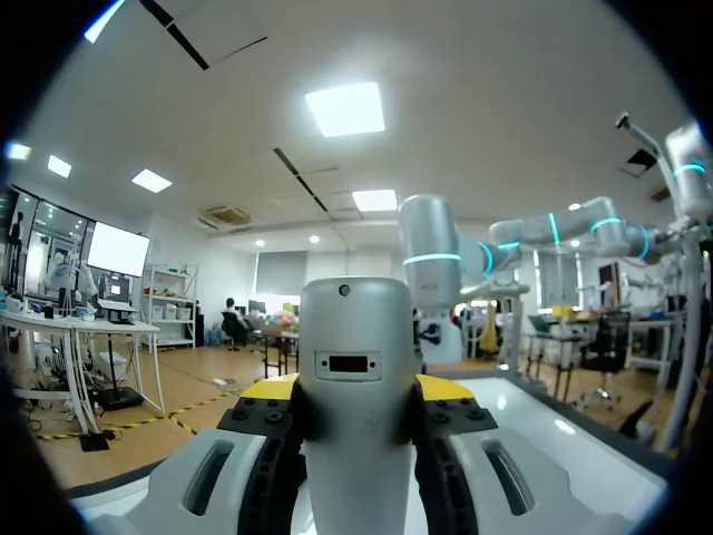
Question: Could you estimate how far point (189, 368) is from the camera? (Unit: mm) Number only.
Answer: 2466

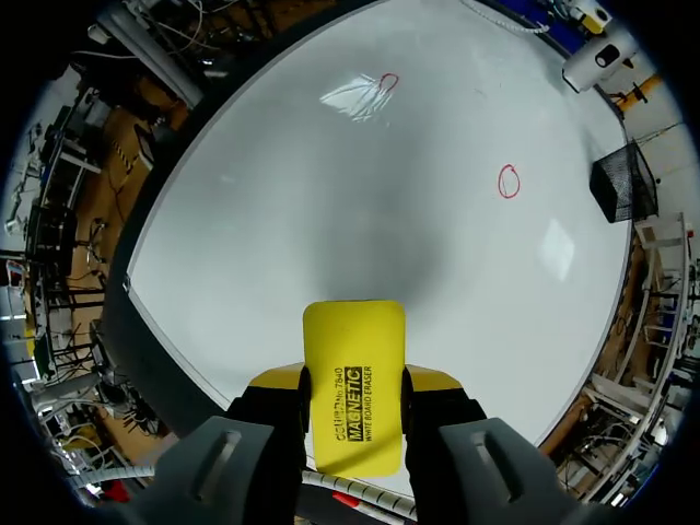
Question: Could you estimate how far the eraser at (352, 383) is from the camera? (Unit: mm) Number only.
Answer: 92

